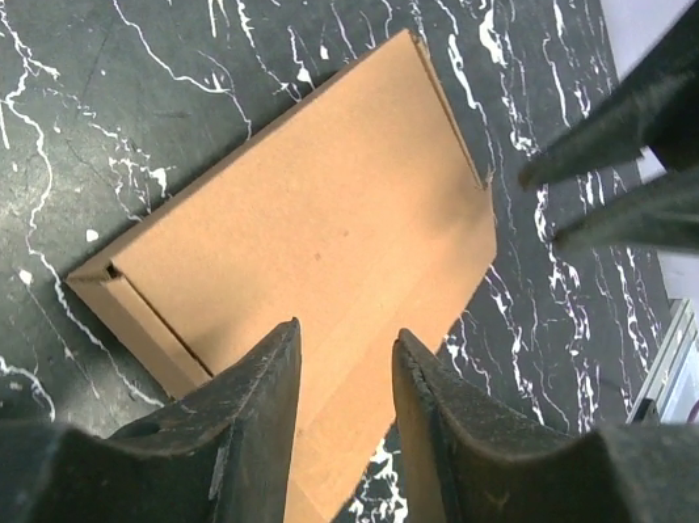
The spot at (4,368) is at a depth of 17 centimeters.
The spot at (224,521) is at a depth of 7 centimeters.
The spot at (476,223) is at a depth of 28 centimeters.
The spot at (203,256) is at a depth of 17 centimeters.
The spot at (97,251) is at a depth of 19 centimeters.
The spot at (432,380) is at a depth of 10 centimeters.
